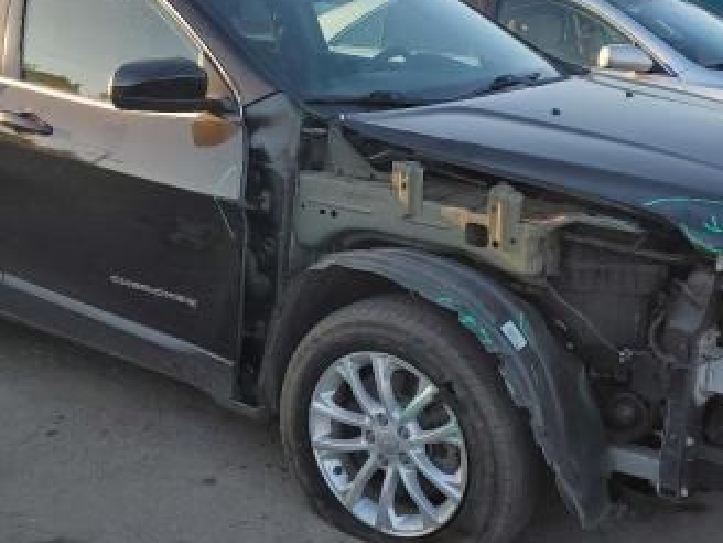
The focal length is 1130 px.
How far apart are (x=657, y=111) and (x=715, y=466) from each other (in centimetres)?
124

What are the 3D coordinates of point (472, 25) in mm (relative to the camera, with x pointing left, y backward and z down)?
(-448, -4555, -992)

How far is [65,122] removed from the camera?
3.92 metres

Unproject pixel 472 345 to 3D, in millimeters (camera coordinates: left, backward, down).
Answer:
(-303, -3115, 201)

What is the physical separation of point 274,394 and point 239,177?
689 millimetres

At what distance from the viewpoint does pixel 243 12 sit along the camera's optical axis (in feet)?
12.4

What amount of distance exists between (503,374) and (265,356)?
2.85ft

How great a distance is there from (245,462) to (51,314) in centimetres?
93

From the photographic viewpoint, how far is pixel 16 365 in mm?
4838

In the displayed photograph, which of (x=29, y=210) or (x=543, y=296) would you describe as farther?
(x=29, y=210)

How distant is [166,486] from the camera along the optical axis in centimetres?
378

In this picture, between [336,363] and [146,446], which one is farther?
[146,446]

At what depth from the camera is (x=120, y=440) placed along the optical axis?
411 cm

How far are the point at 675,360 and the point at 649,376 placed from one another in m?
0.10

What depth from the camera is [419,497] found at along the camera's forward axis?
10.8 ft

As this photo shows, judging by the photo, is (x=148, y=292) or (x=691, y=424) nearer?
(x=691, y=424)

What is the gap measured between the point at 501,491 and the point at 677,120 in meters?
1.34

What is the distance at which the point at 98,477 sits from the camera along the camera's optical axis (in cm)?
382

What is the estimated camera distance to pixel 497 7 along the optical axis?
7.26 metres

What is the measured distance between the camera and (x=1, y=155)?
163 inches

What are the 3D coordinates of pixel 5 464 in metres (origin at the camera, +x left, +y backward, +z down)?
(1.24, -3.91, 0.67)
